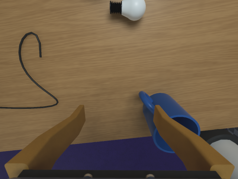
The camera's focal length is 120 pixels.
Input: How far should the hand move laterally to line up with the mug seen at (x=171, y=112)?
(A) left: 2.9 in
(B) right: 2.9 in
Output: (B)
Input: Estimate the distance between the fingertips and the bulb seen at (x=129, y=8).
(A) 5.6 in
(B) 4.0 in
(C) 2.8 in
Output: (A)
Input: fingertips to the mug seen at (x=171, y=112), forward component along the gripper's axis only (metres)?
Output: 0.014 m
